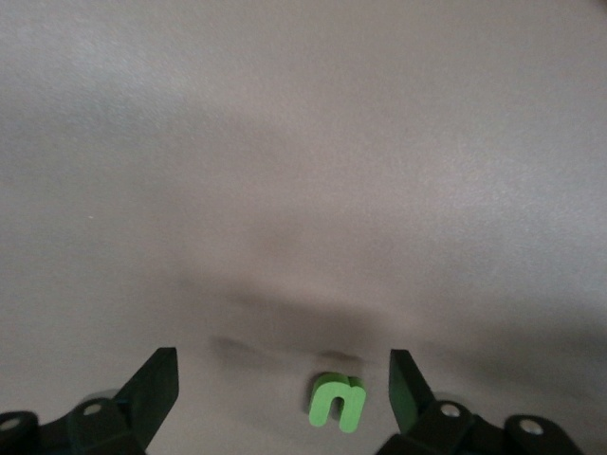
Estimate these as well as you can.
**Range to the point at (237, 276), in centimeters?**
Around 16.3 centimeters.

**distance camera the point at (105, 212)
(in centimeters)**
I'd estimate 15.9 centimeters.

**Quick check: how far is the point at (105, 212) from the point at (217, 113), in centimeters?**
About 6.6 centimeters apart.

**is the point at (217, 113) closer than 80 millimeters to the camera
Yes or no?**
No

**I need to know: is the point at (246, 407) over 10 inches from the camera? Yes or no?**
No

